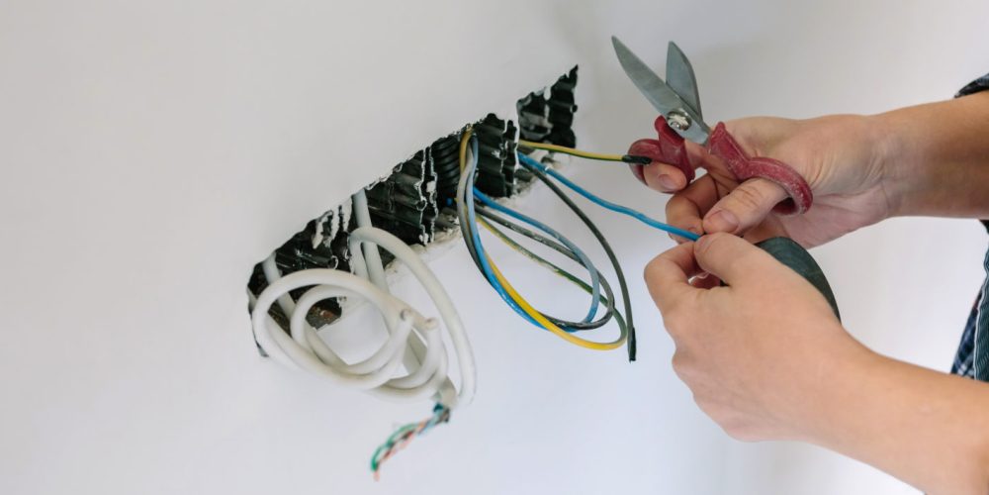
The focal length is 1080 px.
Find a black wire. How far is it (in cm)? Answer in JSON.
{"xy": [606, 248], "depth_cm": 87.6}
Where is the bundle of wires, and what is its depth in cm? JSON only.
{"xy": [399, 323], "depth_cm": 68.0}
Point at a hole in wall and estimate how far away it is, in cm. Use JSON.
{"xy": [425, 194], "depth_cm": 82.9}
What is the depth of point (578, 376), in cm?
100.8
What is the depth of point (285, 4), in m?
0.642
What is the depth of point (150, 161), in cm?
60.8
